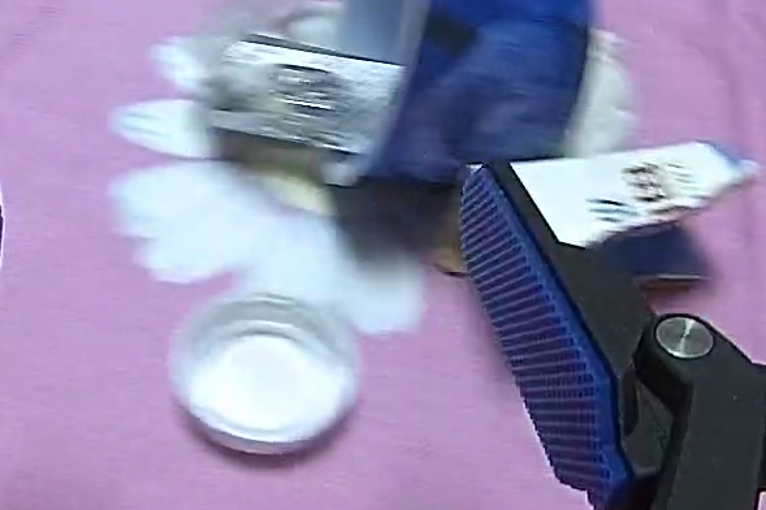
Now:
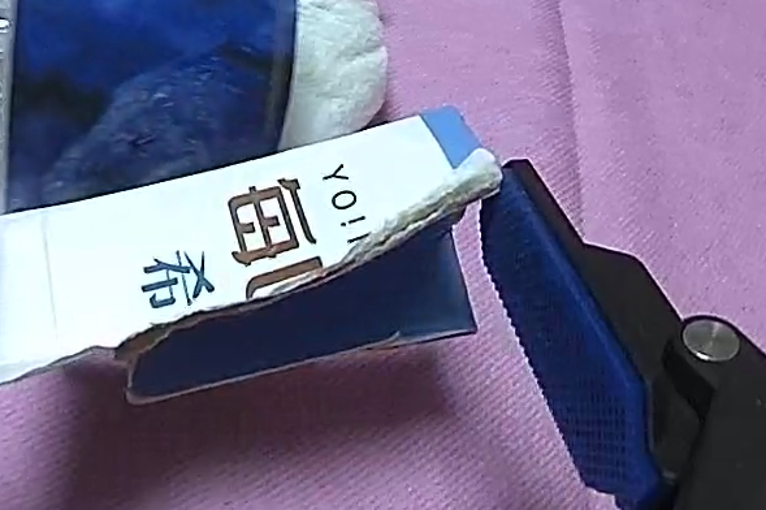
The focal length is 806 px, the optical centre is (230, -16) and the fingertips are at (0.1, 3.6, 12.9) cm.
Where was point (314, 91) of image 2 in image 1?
[594, 124]
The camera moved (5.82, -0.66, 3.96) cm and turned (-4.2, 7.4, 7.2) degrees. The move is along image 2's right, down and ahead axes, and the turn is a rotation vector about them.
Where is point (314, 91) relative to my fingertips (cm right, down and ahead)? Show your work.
Same point in image 1: (594, 124)
Lens distortion: too large to triangulate
Depth by eye ≈ 18.1 cm
Right of the camera = (x - centre x) * depth / focal length = (314 - 230) * 18.1 / 806 = 1.9 cm
Down from the camera = (y - centre y) * depth / focal length = (91 - (-16)) * 18.1 / 806 = 2.4 cm
From the fingertips = (right, down, depth) - fingertips = (1.9, 2.4, 18.1) - (0.1, 3.6, 12.9) = (1.8, -1.2, 5.2) cm
Between the fingers? no
